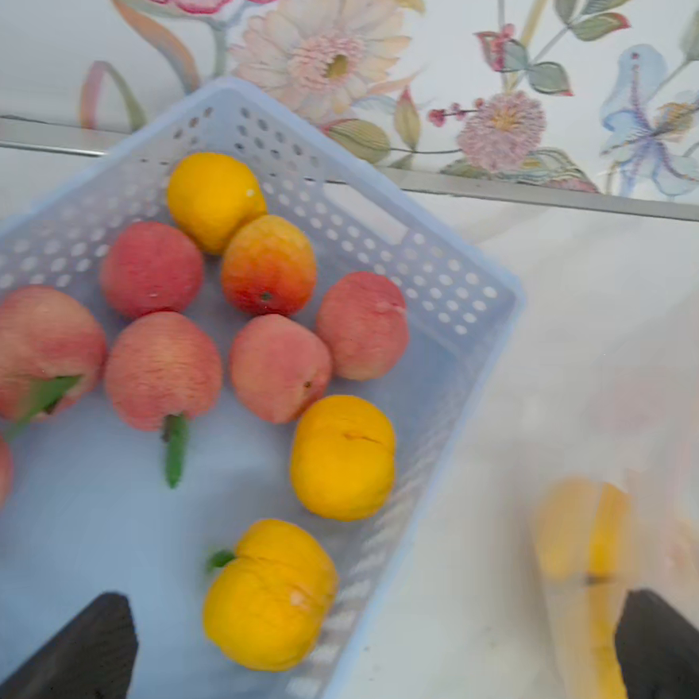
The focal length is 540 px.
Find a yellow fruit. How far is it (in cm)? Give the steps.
Position in the image: (272, 590)
Endpoints: (221, 567), (321, 627)
Size in pixels = sqrt((321 - 221)^2 + (627 - 567)^2) = 117 px
Actual size: about 5.3 cm
Distance from the camera = focal length * actual size / size in pixels = 540 * 5.3 / 117 = 24.5 cm
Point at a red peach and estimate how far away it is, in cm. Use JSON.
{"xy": [150, 269], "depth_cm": 31.1}
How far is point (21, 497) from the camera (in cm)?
28.1
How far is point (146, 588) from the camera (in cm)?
28.0
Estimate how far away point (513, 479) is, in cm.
37.9
